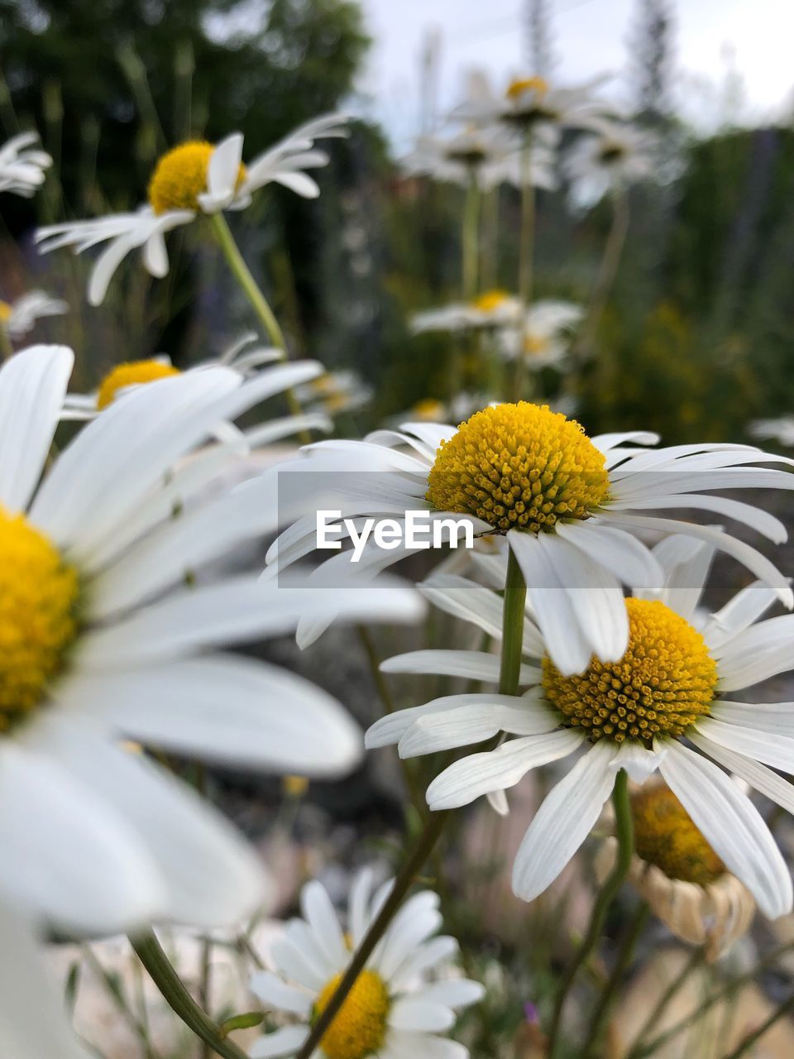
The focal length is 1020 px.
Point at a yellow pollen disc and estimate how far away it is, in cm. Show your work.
Pixel: (518, 469)
Endpoints: (432, 467), (605, 471)
Size in pixels = √((605 - 432)² + (471 - 467)²) = 173 px
True size ≈ 1.9 cm
Depth = focal length · true size / size in pixels = 1020 · 1.9 / 173 = 11.2 cm
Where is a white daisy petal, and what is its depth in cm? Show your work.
Pixel: (563, 823)
Endpoints: (518, 895), (609, 747)
Size in pixels = √((609 - 518)² + (895 - 747)²) = 174 px
True size ≈ 1.8 cm
Depth = focal length · true size / size in pixels = 1020 · 1.8 / 174 = 10.6 cm
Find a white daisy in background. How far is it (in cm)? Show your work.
Pixel: (193, 197)
Endpoints: (42, 252), (347, 119)
Size in pixels = √((347 - 42)² + (252 - 119)²) = 333 px
True size ≈ 5.7 cm
Depth = focal length · true size / size in pixels = 1020 · 5.7 / 333 = 17.5 cm
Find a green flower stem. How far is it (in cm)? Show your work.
Pixel: (525, 256)
Endpoints: (518, 398), (529, 131)
Size in pixels = √((529 - 518)² + (398 - 131)²) = 267 px
True size ≈ 6.9 cm
Depth = focal length · true size / size in pixels = 1020 · 6.9 / 267 = 26.4 cm
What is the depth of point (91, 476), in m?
0.096
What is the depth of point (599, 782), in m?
0.107
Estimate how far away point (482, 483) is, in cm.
11.3
